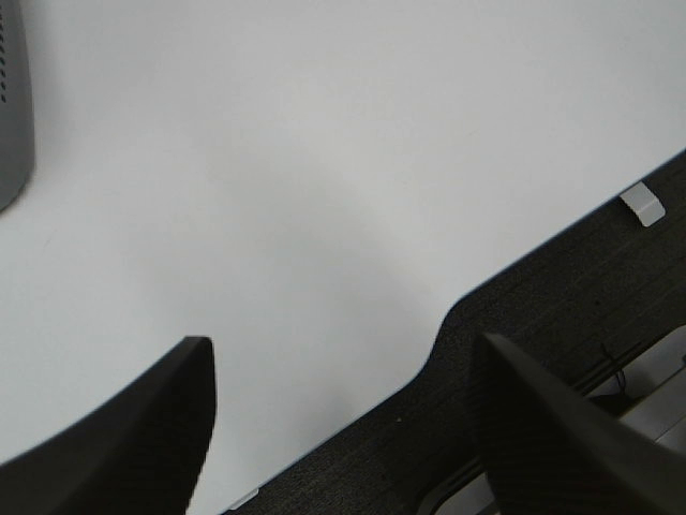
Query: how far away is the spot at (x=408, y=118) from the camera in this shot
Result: approx. 376 millimeters
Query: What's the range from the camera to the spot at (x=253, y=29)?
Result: approx. 406 millimeters
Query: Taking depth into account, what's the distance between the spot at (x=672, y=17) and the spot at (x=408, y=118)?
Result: approx. 216 millimeters
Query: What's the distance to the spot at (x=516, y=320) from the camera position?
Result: approx. 1096 millimeters
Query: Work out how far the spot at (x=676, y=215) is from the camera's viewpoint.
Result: approx. 1163 millimeters
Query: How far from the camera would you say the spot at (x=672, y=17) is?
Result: approx. 398 millimeters
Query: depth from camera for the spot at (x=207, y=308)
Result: approx. 335 millimeters
